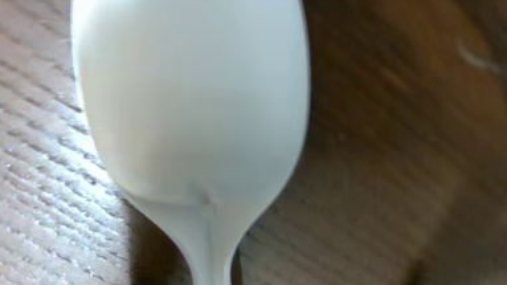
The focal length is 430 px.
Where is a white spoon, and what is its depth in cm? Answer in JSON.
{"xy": [191, 35], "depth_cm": 6.5}
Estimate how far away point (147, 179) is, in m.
0.076
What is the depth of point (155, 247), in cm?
9.1
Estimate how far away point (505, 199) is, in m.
0.084
